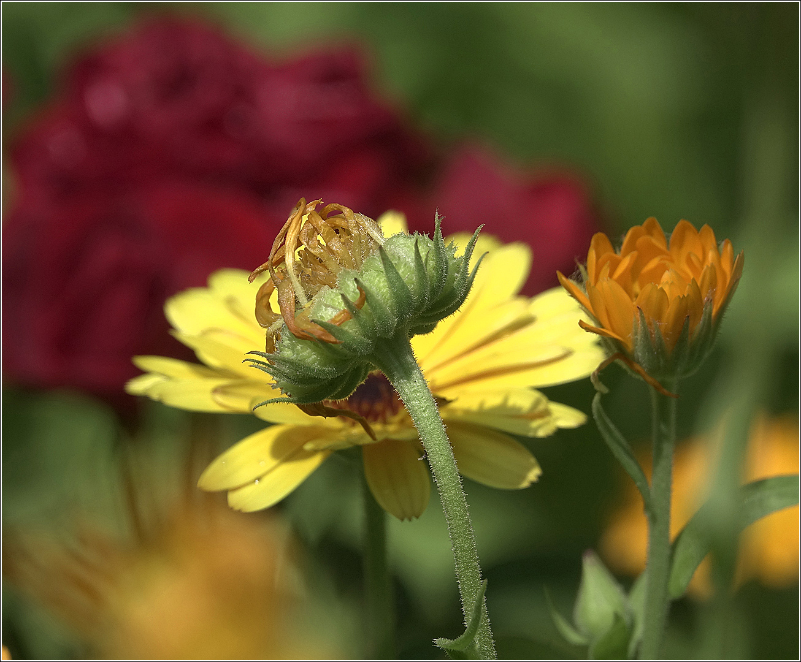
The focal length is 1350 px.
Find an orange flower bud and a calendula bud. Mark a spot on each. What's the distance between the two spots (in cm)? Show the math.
Orange flower bud: pixel (659, 293), depth ≈ 17.1 cm
Calendula bud: pixel (349, 296), depth ≈ 16.5 cm
Gap across the image ≈ 3.9 cm
Depth gap = 17.1 - 16.5 = 0.6 cm
Straight-line distance = √(gap across the image² + depth gap²) = √(3.9² + 0.6²) = 3.9 cm
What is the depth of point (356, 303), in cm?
16.4
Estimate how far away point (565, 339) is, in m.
0.201
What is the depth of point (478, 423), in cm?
19.3
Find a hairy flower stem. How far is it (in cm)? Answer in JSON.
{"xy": [441, 471], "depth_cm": 16.1}
